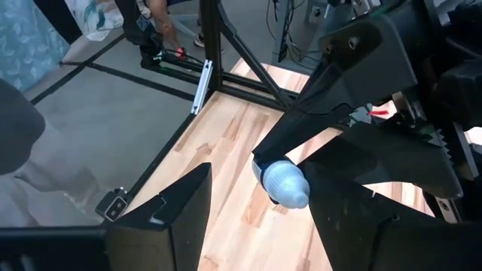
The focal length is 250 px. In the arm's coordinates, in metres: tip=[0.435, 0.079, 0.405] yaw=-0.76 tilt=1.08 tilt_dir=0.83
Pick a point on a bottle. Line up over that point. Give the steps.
Bottle: at (279, 174)
Where the gripper would land: (262, 177)
Error right in the picture ≈ 0.007 m
Error up in the picture ≈ 0.000 m
Picture right, in the arm's axes = (cos(yaw), sin(yaw)) = (cos(-0.76), sin(-0.76)) = (0.725, -0.689)
Picture up, in the arm's axes = (-sin(yaw), cos(yaw)) = (0.689, 0.725)
Move = error right × picture right + error up × picture up = 0.007 × (0.725, -0.689) + 0.000 × (0.689, 0.725) = (0.005, -0.005) m
New position = tip + move = (0.435, 0.079) + (0.005, -0.005) = (0.440, 0.074) m
Distance to move = √(0.005² + (-0.005)²) = 0.007 m
Lined up already (within 0.02 m)? 0.007 < 0.02, so yes
